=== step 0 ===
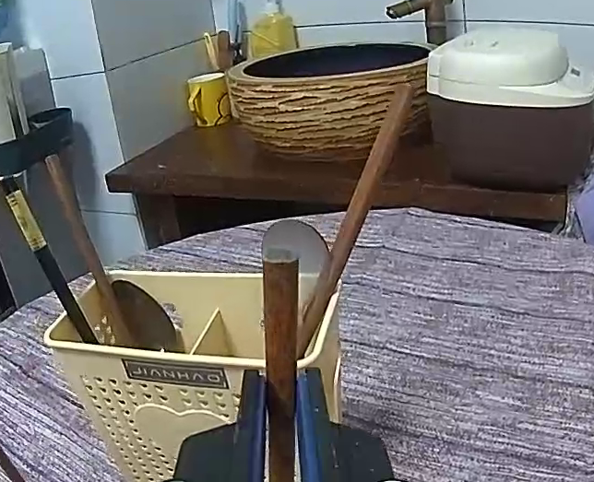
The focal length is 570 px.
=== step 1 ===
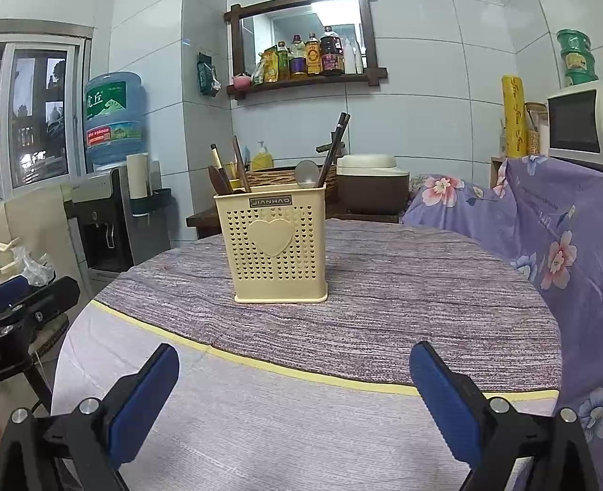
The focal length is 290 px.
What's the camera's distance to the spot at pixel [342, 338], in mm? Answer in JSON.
{"answer_mm": 308}

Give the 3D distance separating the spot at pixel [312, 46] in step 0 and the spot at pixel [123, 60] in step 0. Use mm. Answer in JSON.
{"answer_mm": 385}

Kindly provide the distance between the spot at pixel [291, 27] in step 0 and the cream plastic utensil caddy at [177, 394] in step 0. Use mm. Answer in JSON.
{"answer_mm": 1095}

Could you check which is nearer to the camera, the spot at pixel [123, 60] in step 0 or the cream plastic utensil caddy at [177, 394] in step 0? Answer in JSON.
{"answer": "cream plastic utensil caddy at [177, 394] in step 0"}

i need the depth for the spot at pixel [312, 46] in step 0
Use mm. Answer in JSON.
{"answer_mm": 1124}

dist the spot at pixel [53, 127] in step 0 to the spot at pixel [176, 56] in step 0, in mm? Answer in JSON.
{"answer_mm": 344}

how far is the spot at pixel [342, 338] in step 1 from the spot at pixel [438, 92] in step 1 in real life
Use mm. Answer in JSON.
{"answer_mm": 1269}

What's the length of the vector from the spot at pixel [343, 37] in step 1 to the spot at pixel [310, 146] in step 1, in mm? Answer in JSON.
{"answer_mm": 568}

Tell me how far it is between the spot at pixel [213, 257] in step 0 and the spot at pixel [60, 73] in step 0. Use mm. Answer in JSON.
{"answer_mm": 643}

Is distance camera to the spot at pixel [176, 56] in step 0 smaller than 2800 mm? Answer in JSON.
{"answer": true}

